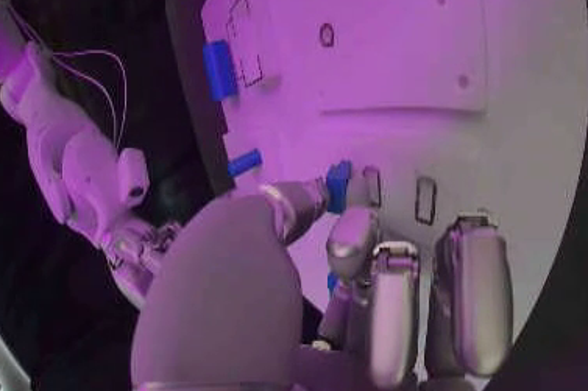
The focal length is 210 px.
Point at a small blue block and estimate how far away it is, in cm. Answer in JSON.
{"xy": [217, 63], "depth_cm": 20.0}
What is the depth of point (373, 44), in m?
0.10
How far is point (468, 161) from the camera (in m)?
0.08
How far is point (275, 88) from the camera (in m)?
0.17
